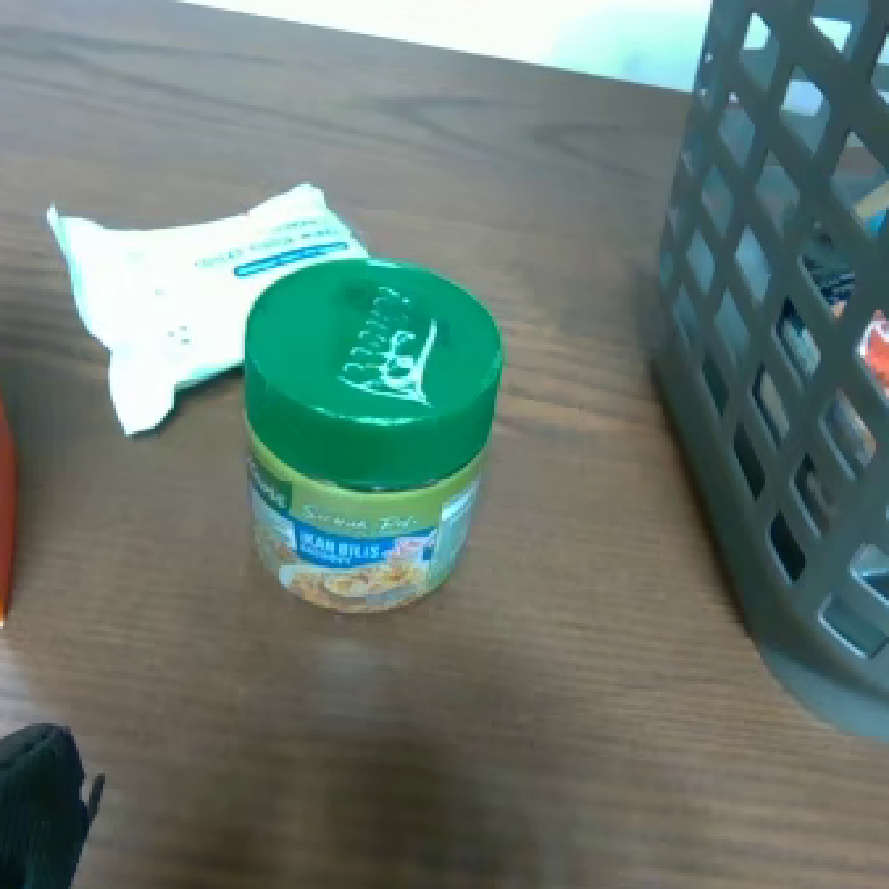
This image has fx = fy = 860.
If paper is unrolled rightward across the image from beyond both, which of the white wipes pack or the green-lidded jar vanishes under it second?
The green-lidded jar.
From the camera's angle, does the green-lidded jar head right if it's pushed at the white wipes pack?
No.
